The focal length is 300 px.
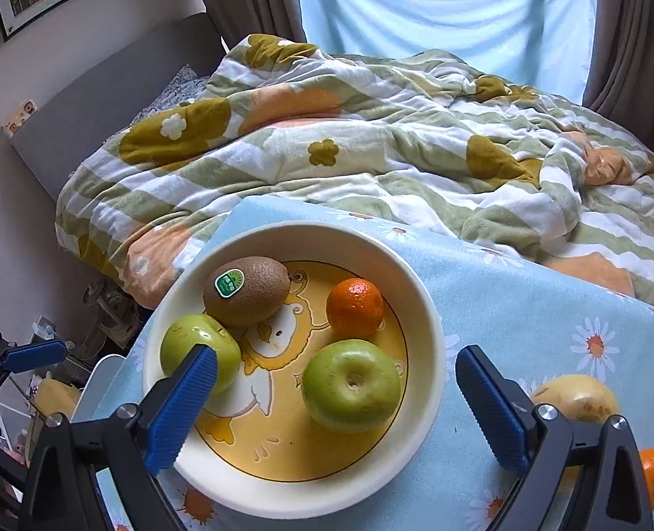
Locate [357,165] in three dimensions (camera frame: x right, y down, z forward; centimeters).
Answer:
(6.0, -20.1, 57.3)

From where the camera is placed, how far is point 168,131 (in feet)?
2.133

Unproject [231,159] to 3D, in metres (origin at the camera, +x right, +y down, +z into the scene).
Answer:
(-0.216, -0.239, 0.617)

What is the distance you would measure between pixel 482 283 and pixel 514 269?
3.5 centimetres

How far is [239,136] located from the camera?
2.249 ft

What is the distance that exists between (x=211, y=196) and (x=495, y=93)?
34.42 inches

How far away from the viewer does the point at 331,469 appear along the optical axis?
0.144 meters

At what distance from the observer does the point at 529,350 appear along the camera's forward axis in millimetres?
167

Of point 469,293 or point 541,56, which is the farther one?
point 541,56

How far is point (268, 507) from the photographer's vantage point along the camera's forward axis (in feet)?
0.376

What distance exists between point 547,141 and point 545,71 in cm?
69.9

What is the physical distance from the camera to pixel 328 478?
0.454 feet

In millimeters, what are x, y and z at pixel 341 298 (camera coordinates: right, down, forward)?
(9, 19, 174)

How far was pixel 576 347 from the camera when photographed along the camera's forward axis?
0.156 m

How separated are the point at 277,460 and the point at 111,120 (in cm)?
121.5

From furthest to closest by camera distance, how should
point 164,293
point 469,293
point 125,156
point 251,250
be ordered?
point 125,156 > point 164,293 > point 251,250 > point 469,293

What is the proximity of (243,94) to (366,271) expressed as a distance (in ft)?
2.209

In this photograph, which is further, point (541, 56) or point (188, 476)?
point (541, 56)

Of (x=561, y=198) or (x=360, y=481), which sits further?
(x=561, y=198)

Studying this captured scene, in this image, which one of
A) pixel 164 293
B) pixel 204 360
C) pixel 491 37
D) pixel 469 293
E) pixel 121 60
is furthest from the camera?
pixel 491 37

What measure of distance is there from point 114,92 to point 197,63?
1.455ft

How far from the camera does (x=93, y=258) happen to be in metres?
0.669

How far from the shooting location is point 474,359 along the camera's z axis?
95 mm
